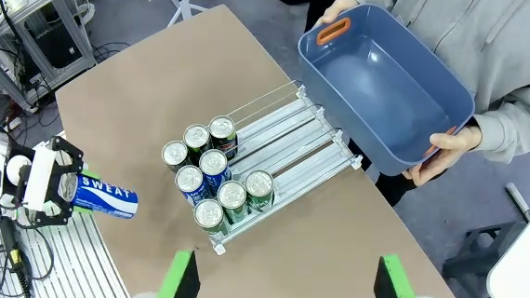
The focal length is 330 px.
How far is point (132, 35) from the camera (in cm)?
199.2
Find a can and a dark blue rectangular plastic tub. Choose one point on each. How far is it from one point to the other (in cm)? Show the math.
Can: pixel (190, 180), depth: about 58.9 cm
Dark blue rectangular plastic tub: pixel (377, 80), depth: about 61.1 cm
Gap in the image plane: about 39.9 cm
Depth gap = 61.1 - 58.9 = 2.2 cm
Distance = sqrt(gap in the image plane^2 + depth gap^2) = sqrt(39.9^2 + 2.2^2) = 40.0 cm
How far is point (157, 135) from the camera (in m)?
0.78
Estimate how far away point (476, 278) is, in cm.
148.4
